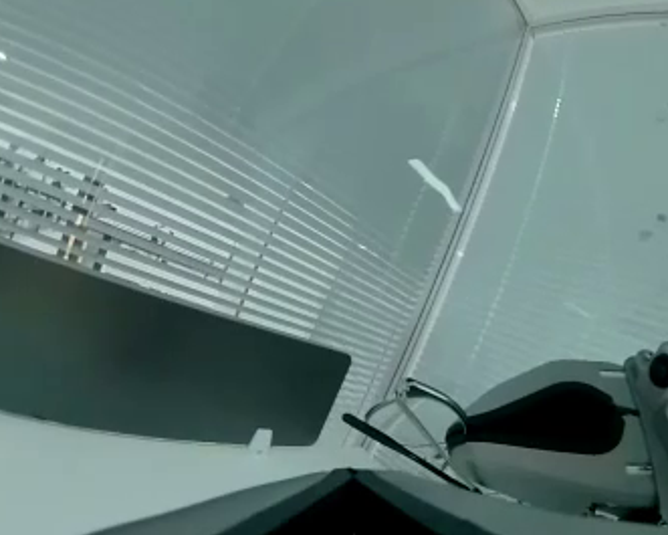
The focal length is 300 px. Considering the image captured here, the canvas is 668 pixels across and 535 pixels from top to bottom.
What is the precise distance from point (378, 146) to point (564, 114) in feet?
2.041

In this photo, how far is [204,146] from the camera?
46.7cm

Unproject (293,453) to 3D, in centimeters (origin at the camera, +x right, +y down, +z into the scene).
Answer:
(-9.1, 39.0, 56.7)

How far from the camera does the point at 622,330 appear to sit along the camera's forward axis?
1.513ft

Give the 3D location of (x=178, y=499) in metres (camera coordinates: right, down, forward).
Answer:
(-0.226, 0.314, 0.326)

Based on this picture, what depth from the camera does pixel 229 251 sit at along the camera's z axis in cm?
51.4

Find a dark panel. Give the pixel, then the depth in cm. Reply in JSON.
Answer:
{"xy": [91, 348], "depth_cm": 37.5}

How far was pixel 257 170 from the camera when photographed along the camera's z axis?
524mm

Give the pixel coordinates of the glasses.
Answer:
(414, 418)

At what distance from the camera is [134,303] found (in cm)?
41.0

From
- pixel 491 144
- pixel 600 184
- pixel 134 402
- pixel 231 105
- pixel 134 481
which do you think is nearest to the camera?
pixel 134 481

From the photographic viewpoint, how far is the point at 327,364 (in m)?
0.604

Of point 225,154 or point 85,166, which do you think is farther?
point 225,154

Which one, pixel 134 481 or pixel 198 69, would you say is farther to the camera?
pixel 198 69

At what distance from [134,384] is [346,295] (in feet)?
1.467

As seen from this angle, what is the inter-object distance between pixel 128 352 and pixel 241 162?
35.0 centimetres

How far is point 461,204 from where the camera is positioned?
86.1cm

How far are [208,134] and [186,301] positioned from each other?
0.267m

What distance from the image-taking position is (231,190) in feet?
1.649
